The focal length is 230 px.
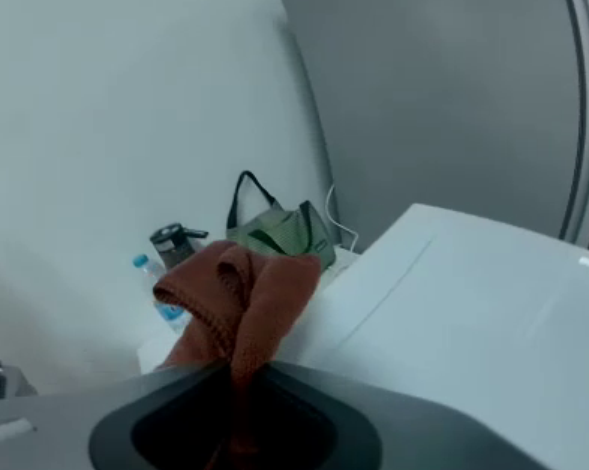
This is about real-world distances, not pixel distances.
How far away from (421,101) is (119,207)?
0.609 meters

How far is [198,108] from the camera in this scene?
16.97 inches

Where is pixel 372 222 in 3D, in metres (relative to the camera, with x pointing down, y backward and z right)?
(-0.032, -0.561, 0.192)

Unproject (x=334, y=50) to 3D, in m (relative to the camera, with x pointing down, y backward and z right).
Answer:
(-0.365, -0.390, 0.094)

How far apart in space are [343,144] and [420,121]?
0.167m

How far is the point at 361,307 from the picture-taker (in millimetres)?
150

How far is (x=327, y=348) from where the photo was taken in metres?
0.129

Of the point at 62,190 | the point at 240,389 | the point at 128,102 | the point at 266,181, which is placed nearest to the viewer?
the point at 240,389

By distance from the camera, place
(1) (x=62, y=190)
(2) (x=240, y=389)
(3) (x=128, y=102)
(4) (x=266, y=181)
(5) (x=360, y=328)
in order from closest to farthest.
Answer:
1. (2) (x=240, y=389)
2. (5) (x=360, y=328)
3. (1) (x=62, y=190)
4. (3) (x=128, y=102)
5. (4) (x=266, y=181)

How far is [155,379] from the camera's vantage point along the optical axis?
65 millimetres

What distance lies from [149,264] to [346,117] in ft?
1.722

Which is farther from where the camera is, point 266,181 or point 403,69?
point 266,181

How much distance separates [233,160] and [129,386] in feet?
1.697

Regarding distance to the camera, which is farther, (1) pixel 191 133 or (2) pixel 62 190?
(1) pixel 191 133

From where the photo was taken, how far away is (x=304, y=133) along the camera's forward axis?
0.628 meters

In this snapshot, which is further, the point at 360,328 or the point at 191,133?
the point at 191,133

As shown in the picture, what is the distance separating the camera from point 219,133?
47.5 cm

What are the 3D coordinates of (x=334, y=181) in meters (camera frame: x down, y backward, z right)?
(-0.131, -0.561, 0.101)

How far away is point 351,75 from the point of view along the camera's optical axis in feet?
1.332

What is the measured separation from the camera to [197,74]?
0.410 meters

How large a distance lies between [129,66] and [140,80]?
37mm

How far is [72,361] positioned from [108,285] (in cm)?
23.9

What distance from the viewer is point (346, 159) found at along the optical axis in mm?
515
